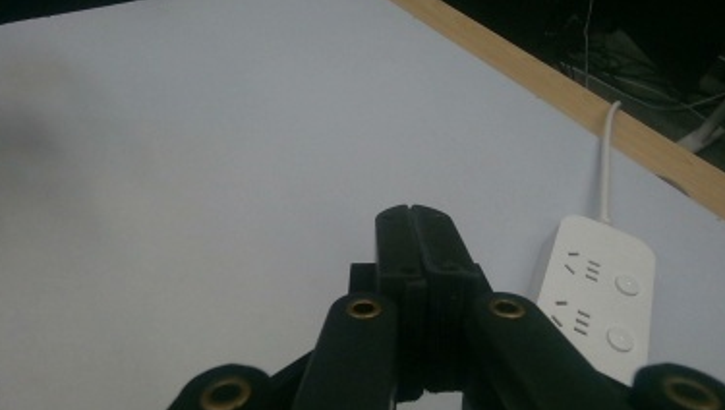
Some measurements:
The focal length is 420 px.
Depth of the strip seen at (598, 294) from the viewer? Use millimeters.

261 mm

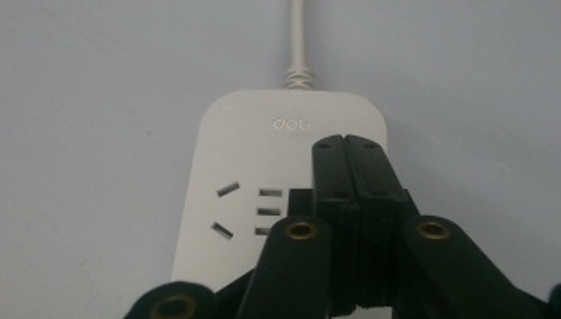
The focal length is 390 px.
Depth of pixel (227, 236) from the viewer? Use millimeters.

124 mm

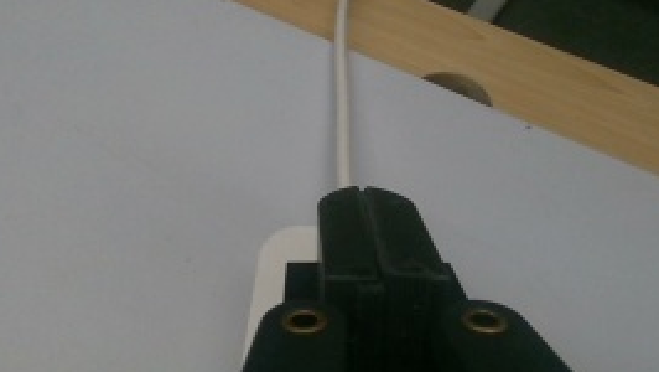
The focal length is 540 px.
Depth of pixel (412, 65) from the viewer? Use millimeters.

334 mm

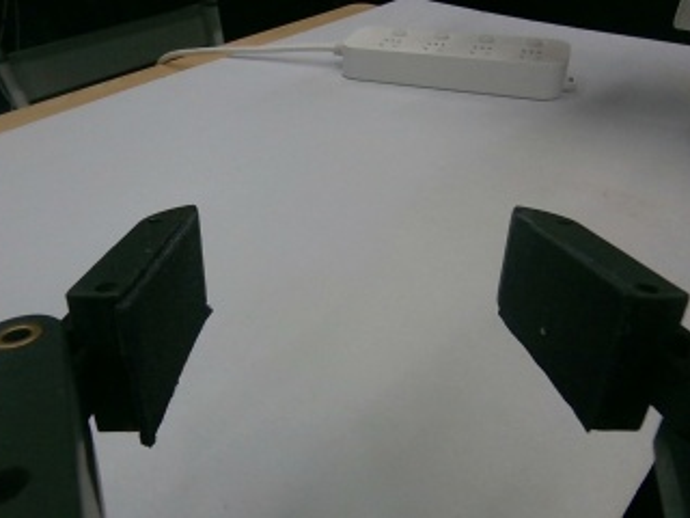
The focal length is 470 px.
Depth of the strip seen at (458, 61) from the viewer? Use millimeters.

418 mm

